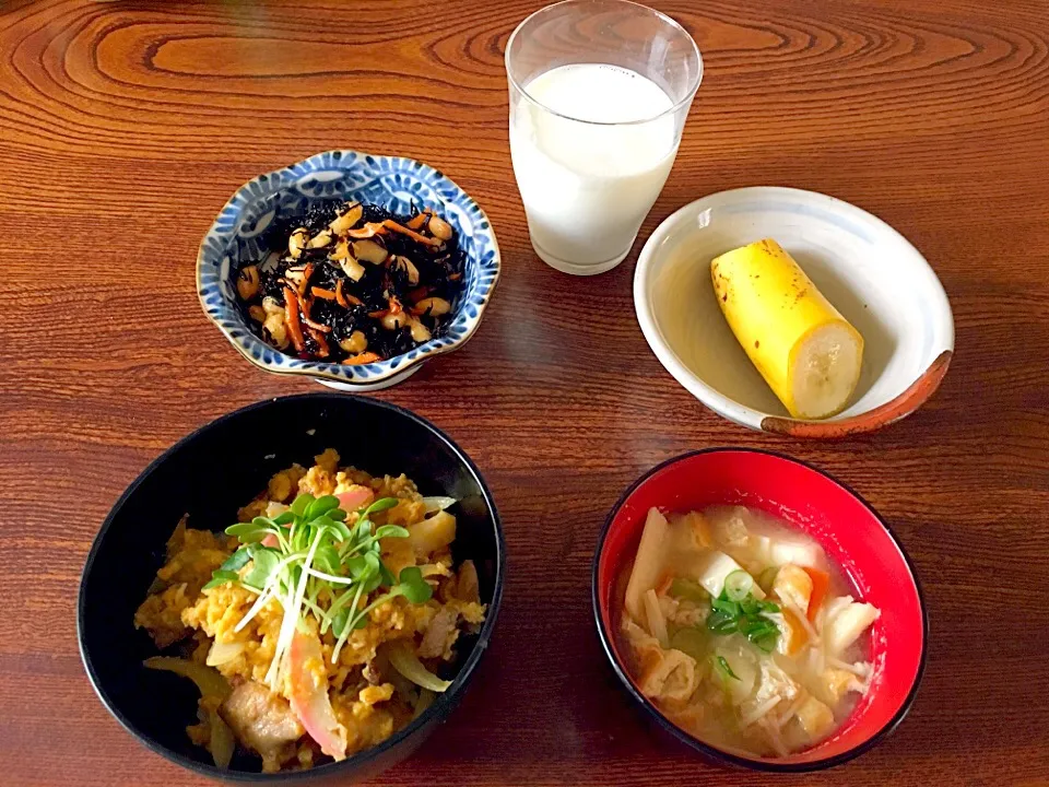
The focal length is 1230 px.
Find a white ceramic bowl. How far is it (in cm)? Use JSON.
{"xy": [841, 277], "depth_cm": 50.3}
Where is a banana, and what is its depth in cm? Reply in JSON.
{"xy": [789, 328], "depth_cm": 46.1}
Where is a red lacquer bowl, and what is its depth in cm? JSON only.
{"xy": [839, 543], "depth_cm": 41.6}
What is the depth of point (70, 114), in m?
0.557
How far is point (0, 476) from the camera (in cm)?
45.1
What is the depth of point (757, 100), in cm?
57.7
